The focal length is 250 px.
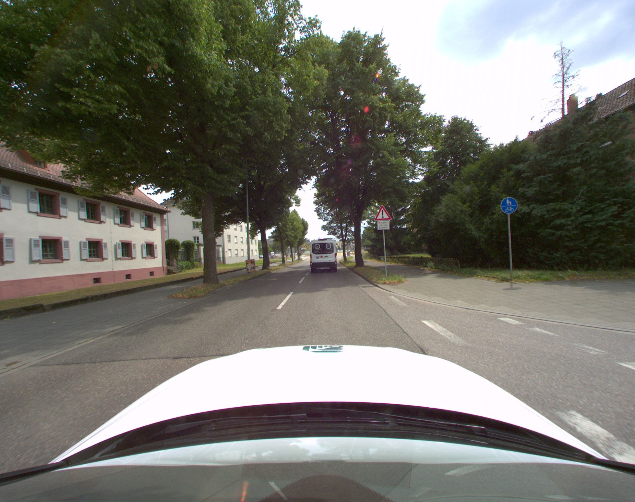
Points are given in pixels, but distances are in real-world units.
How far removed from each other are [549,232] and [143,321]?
14.3 m

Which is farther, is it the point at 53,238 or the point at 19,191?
the point at 53,238

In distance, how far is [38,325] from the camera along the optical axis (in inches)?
246

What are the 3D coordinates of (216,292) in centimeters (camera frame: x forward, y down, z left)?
(1088, 178, 438)

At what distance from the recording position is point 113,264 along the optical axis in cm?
2138

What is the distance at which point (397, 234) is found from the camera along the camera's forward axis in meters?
44.1

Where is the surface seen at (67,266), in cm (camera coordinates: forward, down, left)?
(1754, 105, 1753)

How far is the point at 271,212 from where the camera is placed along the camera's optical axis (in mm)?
22297

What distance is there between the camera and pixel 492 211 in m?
12.1

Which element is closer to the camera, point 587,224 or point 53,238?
point 587,224

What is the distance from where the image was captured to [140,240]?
2471cm

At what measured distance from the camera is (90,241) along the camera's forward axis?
19.4 m

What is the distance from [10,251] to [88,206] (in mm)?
6298

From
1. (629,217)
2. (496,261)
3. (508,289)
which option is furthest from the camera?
(496,261)

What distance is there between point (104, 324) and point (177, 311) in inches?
67.2

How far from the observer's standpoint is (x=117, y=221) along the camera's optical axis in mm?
21951

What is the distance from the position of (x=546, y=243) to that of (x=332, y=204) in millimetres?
14624

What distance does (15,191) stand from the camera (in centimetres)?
1486

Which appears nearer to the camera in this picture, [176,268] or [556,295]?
[556,295]

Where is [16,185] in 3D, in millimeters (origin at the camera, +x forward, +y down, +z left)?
(14918, -3863, 17911)

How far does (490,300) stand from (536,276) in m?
3.67

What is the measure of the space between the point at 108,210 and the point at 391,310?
25.1 metres

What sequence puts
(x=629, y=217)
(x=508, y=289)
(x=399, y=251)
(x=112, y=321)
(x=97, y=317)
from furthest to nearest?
(x=399, y=251) > (x=629, y=217) > (x=508, y=289) > (x=97, y=317) > (x=112, y=321)
